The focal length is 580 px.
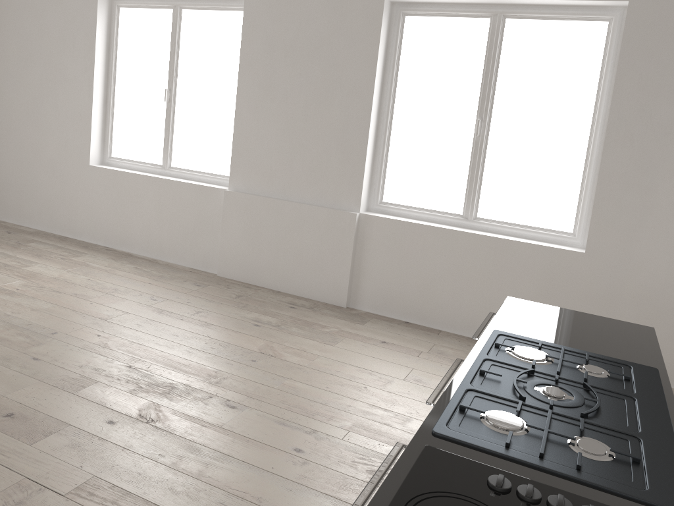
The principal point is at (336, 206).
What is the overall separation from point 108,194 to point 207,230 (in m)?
1.30

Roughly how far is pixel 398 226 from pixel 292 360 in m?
1.54

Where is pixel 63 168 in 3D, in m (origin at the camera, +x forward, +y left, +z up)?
(6.36, 2.99, 0.41)

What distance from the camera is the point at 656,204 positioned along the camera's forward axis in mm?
4013

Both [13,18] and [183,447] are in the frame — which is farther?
[13,18]

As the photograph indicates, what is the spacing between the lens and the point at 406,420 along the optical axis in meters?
3.17

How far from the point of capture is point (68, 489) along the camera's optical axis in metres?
2.32

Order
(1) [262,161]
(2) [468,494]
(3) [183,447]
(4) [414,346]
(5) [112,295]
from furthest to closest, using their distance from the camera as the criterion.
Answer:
(1) [262,161], (5) [112,295], (4) [414,346], (3) [183,447], (2) [468,494]

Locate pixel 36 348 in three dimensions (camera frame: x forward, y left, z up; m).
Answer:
(3.55, 1.83, -0.86)

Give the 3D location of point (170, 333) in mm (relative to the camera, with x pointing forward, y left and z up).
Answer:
(4018, 1152, -874)

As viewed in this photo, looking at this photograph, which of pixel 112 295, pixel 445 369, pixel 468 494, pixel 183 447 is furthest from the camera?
pixel 112 295

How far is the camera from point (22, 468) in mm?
2410

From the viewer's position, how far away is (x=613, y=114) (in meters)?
4.08

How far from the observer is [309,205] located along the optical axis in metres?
5.06

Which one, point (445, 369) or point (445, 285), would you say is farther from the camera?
point (445, 285)

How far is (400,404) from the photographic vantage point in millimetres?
3352

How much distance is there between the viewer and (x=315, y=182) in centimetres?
509

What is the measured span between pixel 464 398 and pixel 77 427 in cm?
207

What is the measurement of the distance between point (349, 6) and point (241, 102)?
1311 millimetres

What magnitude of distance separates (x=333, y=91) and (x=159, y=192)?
213cm

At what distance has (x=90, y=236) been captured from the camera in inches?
247

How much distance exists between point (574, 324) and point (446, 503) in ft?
4.58

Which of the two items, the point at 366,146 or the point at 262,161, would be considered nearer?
the point at 366,146
